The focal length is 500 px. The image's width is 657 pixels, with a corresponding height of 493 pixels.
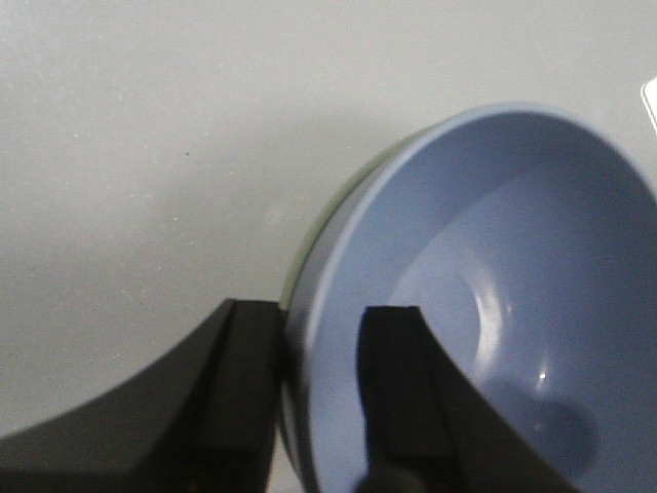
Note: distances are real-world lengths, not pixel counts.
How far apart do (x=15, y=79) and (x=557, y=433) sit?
8.63 inches

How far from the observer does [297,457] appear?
0.12 metres

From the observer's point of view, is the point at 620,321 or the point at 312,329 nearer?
the point at 312,329

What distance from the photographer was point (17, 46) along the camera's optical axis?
170 millimetres

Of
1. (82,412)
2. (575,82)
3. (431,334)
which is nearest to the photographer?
(82,412)

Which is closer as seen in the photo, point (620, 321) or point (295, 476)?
point (620, 321)

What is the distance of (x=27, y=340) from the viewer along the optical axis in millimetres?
171

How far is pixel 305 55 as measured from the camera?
0.19 meters

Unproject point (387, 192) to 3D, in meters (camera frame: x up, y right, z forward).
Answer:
(0.010, 0.019, 0.161)

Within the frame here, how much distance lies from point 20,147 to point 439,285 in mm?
152

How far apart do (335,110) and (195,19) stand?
0.196ft

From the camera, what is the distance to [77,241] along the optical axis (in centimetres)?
17.4

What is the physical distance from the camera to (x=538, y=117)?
0.14 meters

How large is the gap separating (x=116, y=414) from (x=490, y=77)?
0.617 ft

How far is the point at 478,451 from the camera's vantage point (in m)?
0.07

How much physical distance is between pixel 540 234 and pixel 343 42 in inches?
4.00

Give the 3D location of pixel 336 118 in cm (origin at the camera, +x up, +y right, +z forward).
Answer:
(4.0, 0.3, 19.4)

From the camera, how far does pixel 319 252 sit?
176mm

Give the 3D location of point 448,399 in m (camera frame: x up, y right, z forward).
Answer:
(-0.028, 0.019, 0.082)

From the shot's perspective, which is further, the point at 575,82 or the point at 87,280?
the point at 575,82

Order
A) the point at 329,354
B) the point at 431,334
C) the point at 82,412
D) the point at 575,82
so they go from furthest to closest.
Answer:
1. the point at 575,82
2. the point at 329,354
3. the point at 431,334
4. the point at 82,412

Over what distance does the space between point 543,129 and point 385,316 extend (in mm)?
78

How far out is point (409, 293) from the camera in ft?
0.59
